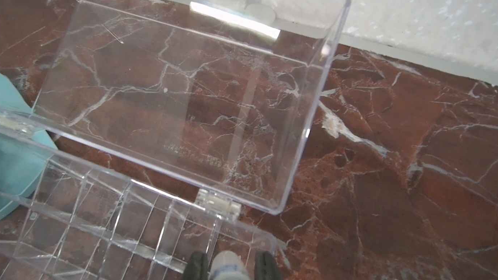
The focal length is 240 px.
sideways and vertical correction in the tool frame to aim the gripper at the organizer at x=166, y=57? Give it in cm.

In the gripper frame, pointing the fingers straight at the organizer at x=166, y=57 calls for a shift of 7.3cm left and 2.7cm up.

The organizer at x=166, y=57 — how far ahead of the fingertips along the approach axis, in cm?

Close to 21.3cm.

